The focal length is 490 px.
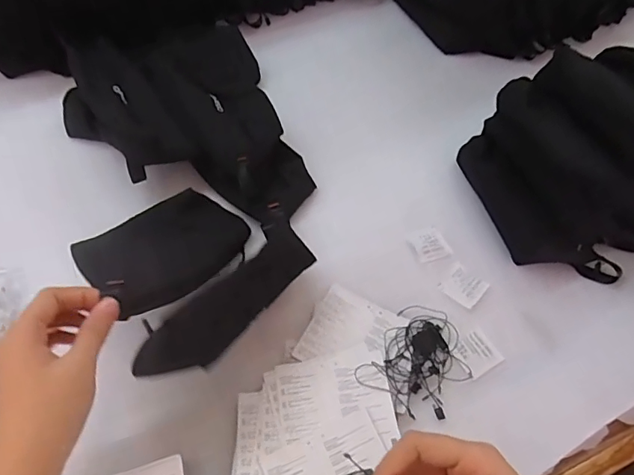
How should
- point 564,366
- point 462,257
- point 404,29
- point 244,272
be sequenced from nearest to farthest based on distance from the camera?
point 244,272
point 564,366
point 462,257
point 404,29

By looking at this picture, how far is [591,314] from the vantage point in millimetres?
504

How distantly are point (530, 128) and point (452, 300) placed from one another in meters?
0.205

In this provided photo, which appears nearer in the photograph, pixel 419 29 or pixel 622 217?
pixel 622 217

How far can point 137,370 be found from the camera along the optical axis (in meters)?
0.397

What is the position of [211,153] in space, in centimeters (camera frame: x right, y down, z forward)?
(-11.8, -9.4, 54.8)

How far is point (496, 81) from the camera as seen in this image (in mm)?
644

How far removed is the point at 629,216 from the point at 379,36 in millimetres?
408

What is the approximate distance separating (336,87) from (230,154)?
210 millimetres

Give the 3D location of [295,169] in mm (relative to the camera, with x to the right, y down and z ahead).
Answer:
(-25, -79, 578)

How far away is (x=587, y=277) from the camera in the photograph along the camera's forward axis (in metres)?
0.517

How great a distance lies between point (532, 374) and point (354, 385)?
175 mm

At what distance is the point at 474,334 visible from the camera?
19.03 inches

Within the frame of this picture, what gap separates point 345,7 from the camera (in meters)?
0.768

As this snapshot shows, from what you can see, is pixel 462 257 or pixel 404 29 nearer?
pixel 462 257

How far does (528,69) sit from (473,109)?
14.1 centimetres

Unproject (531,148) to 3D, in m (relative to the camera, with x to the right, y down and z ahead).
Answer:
(0.229, -0.095, 0.526)

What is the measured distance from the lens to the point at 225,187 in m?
0.562

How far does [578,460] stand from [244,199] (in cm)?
40.8

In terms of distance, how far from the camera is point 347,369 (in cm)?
45.3

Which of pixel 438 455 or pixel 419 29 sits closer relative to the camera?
pixel 438 455

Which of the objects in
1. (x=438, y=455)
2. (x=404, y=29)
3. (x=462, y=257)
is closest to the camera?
(x=438, y=455)

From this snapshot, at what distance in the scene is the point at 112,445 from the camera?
43.0 cm
